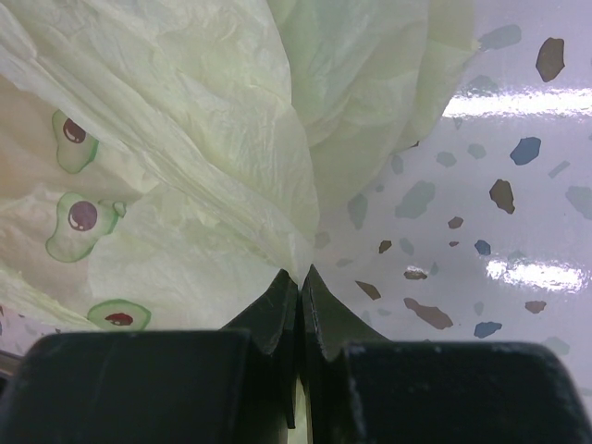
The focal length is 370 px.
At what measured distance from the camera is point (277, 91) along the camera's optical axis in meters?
0.156

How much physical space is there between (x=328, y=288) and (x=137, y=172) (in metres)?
0.161

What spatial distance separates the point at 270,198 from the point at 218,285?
73 mm

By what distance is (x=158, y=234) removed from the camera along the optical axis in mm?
221

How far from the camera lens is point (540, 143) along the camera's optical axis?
18.9 cm

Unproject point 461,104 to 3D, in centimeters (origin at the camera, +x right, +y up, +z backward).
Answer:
(8.7, 6.8, -19.9)

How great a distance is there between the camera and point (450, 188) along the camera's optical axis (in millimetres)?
209

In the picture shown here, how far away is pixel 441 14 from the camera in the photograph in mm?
193

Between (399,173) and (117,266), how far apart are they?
0.180 m

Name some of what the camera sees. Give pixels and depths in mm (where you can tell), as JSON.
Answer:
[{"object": "table", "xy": [444, 148], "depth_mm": 206}, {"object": "plastic bag", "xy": [185, 140]}]

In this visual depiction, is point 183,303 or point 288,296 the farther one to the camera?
point 183,303

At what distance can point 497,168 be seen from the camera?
198 mm

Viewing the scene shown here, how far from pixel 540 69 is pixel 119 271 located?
0.846ft

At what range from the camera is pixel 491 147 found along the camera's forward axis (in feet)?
0.647

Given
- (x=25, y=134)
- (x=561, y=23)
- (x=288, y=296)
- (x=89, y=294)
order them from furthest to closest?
(x=25, y=134), (x=89, y=294), (x=561, y=23), (x=288, y=296)

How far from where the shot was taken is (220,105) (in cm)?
15.5

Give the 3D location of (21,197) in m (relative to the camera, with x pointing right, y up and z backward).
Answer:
(-0.205, 0.022, -0.262)

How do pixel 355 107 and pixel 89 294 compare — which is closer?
pixel 355 107
